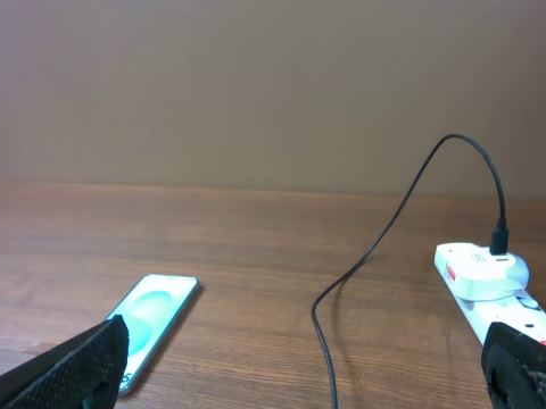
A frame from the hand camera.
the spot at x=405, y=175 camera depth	0.601 m
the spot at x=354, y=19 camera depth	0.519 m
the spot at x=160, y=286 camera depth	0.414 m
